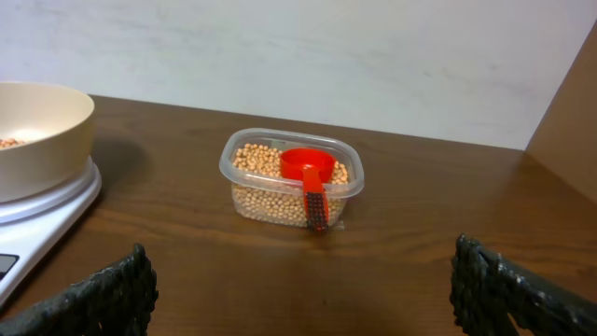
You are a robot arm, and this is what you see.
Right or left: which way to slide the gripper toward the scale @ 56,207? left
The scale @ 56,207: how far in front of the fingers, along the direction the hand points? about 17.5cm
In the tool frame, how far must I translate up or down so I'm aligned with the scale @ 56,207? 8.6cm down
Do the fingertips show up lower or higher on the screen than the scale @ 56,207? lower
